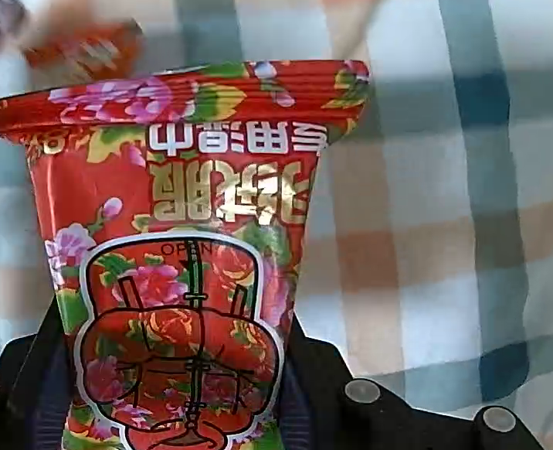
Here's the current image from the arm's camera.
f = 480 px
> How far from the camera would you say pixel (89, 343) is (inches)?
Maybe 3.6 in.
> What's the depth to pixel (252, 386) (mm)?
Maybe 96 mm.
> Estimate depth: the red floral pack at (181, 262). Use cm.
I'd say 9.0 cm.
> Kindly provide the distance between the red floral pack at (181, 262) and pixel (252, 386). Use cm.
3.1 cm
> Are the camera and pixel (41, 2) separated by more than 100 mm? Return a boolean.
True
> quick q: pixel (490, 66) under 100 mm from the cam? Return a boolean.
False
